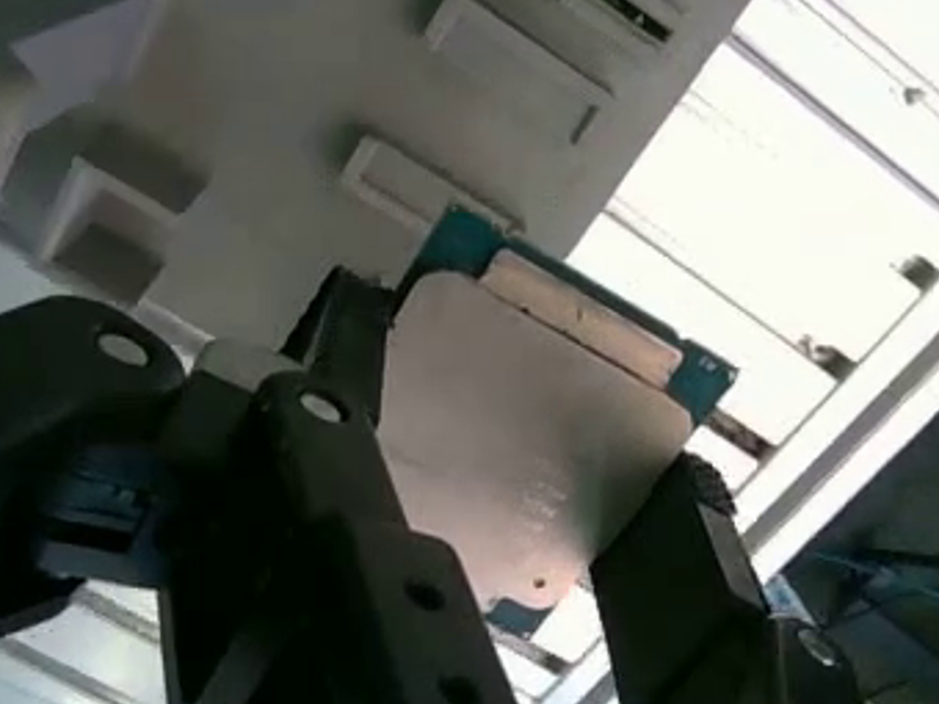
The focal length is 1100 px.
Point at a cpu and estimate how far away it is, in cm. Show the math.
Position in the image: (531, 437)
Edge pixels: (390, 325), (638, 510)
Size in pixels = sqrt((638 - 390)^2 + (510 - 325)^2) = 309 px
True size ≈ 4.4 cm
Distance from the camera = focal length * true size / size in pixels = 1100 * 4.4 / 309 = 15.7 cm
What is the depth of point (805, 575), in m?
1.36
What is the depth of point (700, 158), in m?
0.34
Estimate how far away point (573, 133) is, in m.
0.32
